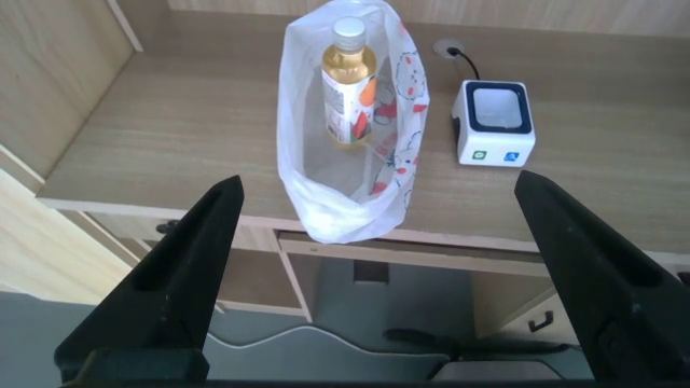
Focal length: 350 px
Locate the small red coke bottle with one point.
I don't see the small red coke bottle anywhere in the frame.
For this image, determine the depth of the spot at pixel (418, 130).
Around 0.438 m.
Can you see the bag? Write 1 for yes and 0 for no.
1
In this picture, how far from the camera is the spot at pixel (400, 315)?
Around 1.056 m.
